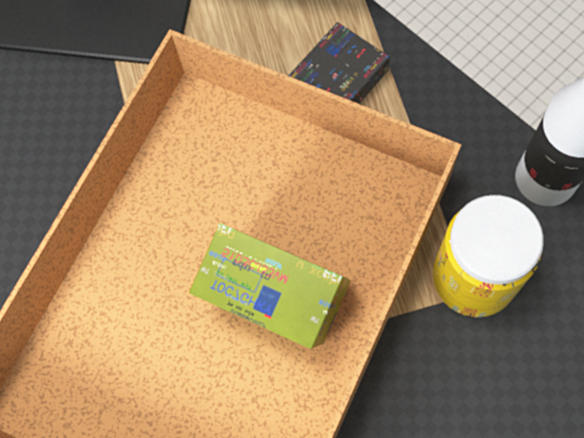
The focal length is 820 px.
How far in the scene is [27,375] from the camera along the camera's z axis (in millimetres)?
754

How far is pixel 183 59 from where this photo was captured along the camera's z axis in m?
0.83

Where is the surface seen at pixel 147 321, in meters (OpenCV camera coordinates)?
(-0.135, 0.096, 0.766)

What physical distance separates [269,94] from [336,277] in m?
0.23

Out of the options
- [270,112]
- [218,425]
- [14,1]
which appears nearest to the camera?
[218,425]

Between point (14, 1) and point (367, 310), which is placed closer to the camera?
point (367, 310)

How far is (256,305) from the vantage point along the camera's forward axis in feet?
2.24

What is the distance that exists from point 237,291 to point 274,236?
115mm

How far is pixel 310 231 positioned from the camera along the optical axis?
0.79 m

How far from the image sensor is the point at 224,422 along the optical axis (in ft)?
2.40

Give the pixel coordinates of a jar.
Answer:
(487, 255)

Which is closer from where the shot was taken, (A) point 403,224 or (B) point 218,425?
(B) point 218,425

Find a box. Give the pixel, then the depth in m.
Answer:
[343, 65], 0.819 m

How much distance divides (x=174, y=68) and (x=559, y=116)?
38.2 centimetres

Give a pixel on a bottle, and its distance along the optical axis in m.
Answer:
[578,125], 0.650 m

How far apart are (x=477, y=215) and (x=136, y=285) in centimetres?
32.7

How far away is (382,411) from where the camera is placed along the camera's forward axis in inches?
28.80

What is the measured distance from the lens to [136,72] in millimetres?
862

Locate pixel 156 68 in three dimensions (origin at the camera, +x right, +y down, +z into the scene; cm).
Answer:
(-13.0, -14.5, 78.7)

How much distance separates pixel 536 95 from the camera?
5.285 ft
